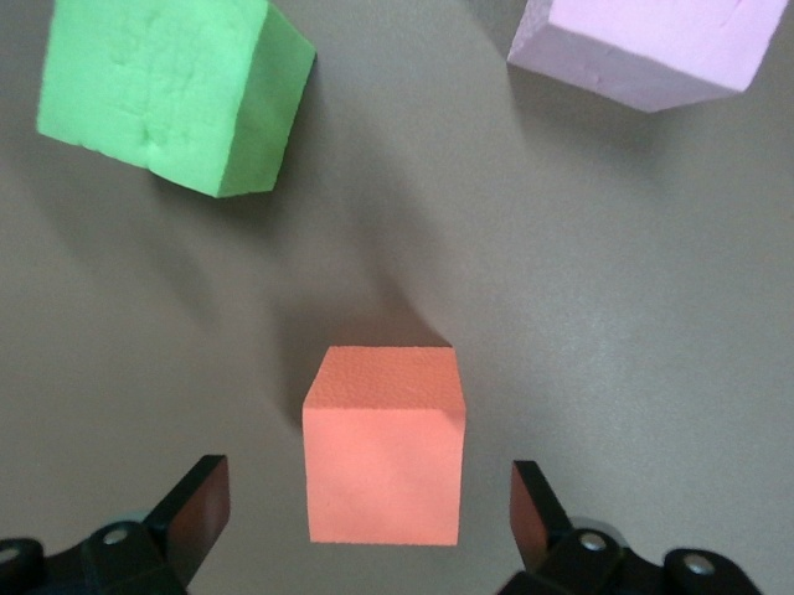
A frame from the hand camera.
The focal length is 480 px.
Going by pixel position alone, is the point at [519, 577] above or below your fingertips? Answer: In the 2D image, the point at [519, 577] is below the fingertips.
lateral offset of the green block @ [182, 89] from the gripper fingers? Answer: Something like 55 millimeters left.
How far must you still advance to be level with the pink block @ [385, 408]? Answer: Roughly 11 millimeters ahead of the tips.
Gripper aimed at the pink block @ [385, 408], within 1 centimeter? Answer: No.
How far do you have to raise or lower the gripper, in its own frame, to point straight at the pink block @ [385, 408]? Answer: It's 23 millimeters up in the gripper's frame.
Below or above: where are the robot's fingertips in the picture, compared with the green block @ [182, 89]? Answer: The robot's fingertips appear below the green block @ [182, 89] in the picture.
